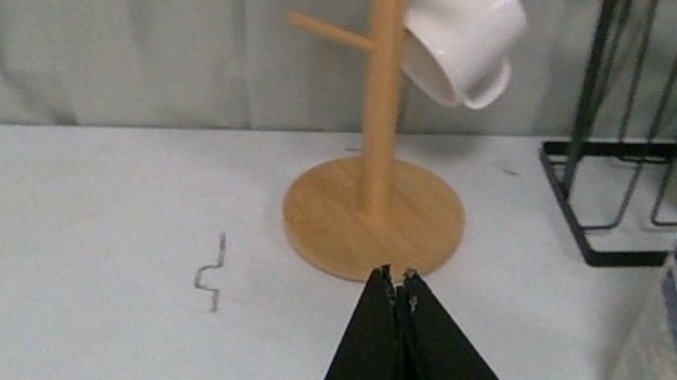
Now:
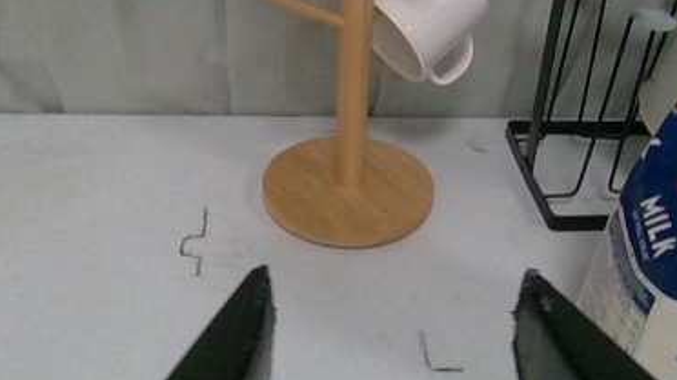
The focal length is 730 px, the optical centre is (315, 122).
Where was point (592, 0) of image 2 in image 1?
[637, 17]
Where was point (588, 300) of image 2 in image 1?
[636, 361]
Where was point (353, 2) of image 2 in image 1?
[384, 25]
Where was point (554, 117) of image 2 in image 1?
[592, 137]
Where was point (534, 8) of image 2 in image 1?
[573, 24]
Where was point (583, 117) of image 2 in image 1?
[624, 138]
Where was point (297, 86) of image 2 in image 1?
[320, 101]
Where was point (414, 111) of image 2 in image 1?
[442, 129]
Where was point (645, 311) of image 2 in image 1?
out of view
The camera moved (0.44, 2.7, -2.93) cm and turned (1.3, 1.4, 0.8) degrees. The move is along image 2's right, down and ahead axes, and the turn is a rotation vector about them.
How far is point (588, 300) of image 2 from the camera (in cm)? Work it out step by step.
In image 1: (636, 361)
Lens distortion: small
Without the rotation = (636, 361) rotated by (-1.3, -1.4, -0.8) degrees = (621, 372)
Parallax in y = 372 - 300 = 72 px
Pixels from centre = 372 - 122 = 250 px
Depth = (focal length * move down - pixels from centre * move ahead) / parallax = (730 * 2.7 - 250 * (-2.93)) / 72 = (1971 - (-732.5)) / 72 = 2703.5 / 72 = 37.5 cm
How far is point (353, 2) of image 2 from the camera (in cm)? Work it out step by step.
In image 1: (384, 25)
Lens distortion: small
Without the rotation = (384, 25) rotated by (-1.3, -1.4, -0.8) degrees = (365, 41)
Parallax in y = 41 - 2 = 39 px
Pixels from centre = 41 - 122 = -81 px
Depth = (focal length * move down - pixels from centre * move ahead) / parallax = (730 * 2.7 - (-81) * (-2.93)) / 39 = (1971 - 237.33) / 39 = 1733.67 / 39 = 44.5 cm
